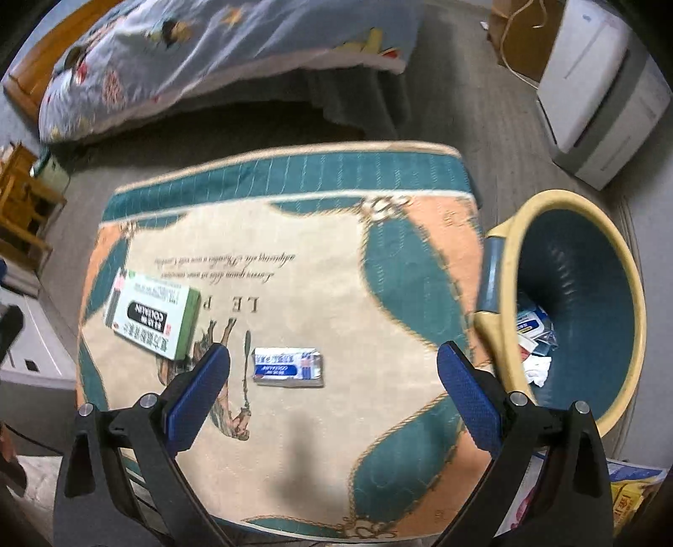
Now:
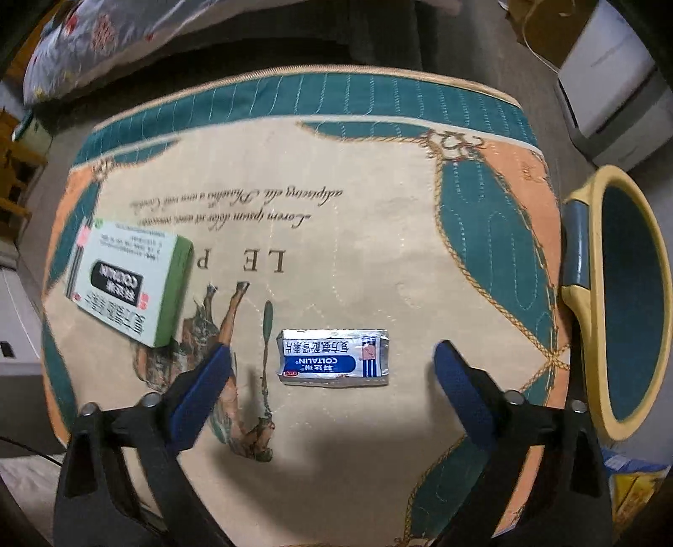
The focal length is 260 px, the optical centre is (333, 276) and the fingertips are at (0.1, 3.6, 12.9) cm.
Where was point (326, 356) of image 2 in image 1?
[280, 365]
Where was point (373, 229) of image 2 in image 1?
[316, 281]
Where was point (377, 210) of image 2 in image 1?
[319, 267]
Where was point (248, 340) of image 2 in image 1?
[235, 356]
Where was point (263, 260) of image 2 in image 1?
[244, 304]
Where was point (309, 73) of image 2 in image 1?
[276, 157]
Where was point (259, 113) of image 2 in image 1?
[241, 194]
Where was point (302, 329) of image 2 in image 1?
[266, 347]
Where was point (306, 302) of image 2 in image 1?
[271, 331]
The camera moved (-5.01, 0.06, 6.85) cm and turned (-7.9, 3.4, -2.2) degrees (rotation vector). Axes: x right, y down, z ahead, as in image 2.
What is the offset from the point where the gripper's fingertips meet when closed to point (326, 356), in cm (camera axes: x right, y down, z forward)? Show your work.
Same point in image 1: (280, 365)
Lens distortion: small
Without the rotation = (280, 365) rotated by (7.9, -3.4, 2.2) degrees = (263, 325)
Shift in x = 263 - 326 = -63 px
Pixels from centre = 263 - 333 = -70 px
Depth = (focal length * move right - pixels from centre * move ahead) / shift = (260 * (-5.01) - (-70) * 6.85) / (-63) = (-1302.6 - (-479.5)) / (-63) = -823.1 / (-63) = 13.1 cm
Right of the camera: about -0.3 cm
Down from the camera: about 4.2 cm
Offset = (right, down, depth) - fingertips = (-0.3, 4.2, 13.1) - (0.1, 3.6, 12.9) = (-0.4, 0.6, 0.2) cm
Is that point where the fingertips would close? yes
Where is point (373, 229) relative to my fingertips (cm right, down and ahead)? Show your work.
Same point in image 1: (316, 281)
Lens distortion: small
Without the rotation = (316, 281) rotated by (7.9, -3.4, 2.2) degrees = (301, 244)
Shift in x = 301 - 373 = -72 px
Pixels from centre = 301 - 333 = -32 px
Depth = (focal length * move right - pixels from centre * move ahead) / shift = (260 * (-5.01) - (-32) * 6.85) / (-72) = (-1302.6 - (-219.2)) / (-72) = -1083.4 / (-72) = 15.0 cm
Right of the camera = (x - centre x) * depth / focal length = (373 - 333) * 15.0 / 260 = 2.3 cm
Down from the camera = (y - centre y) * depth / focal length = (229 - 276) * 15.0 / 260 = -2.7 cm
Offset = (right, down, depth) - fingertips = (2.3, -2.7, 15.0) - (0.1, 3.6, 12.9) = (2.2, -6.3, 2.1) cm
Is that point where the fingertips would close? no
